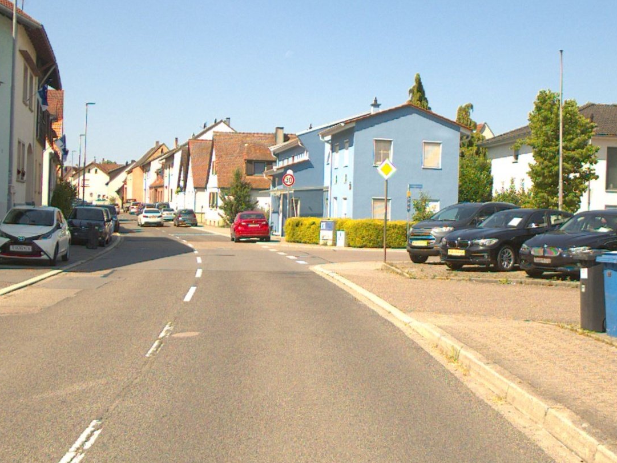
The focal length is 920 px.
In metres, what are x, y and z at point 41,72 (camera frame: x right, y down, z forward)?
(-11.13, -6.32, 38.29)

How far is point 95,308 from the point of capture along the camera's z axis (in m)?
14.4

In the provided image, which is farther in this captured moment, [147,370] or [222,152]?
[222,152]

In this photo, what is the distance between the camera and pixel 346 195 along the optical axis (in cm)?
4675

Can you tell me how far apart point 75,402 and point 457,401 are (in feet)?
9.99

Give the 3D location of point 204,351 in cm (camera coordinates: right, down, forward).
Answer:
(-113, 124, 1001)

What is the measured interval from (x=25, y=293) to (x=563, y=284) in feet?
34.8

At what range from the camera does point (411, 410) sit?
23.5ft

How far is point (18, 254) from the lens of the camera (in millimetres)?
23371

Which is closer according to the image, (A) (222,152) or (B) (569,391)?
(B) (569,391)

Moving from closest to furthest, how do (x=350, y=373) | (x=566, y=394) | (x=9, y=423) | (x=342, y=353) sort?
(x=9, y=423)
(x=566, y=394)
(x=350, y=373)
(x=342, y=353)

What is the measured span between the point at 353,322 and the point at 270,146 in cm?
5641

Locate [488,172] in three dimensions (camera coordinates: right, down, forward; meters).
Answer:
(10.88, -3.40, 55.66)

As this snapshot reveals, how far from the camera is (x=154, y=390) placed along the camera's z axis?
7934 mm

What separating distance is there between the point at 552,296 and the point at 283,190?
39666 millimetres

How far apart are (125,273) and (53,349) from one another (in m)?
12.4

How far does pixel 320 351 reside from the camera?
1005 centimetres

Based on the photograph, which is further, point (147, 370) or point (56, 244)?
point (56, 244)

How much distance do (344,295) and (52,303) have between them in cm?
506

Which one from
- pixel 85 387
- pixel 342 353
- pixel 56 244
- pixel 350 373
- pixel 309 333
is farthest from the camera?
pixel 56 244

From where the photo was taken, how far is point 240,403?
24.0ft

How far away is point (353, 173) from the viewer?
149 feet

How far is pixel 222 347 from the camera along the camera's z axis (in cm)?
1029
